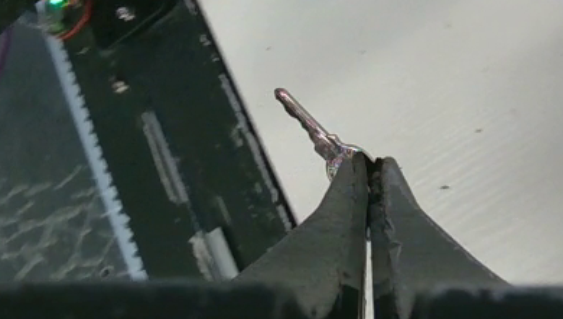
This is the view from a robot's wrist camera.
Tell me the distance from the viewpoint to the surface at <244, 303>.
Approx. 3.5 cm.
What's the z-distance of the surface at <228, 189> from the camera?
Approx. 42.8 cm.
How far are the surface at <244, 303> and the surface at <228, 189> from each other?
Approx. 39.4 cm.
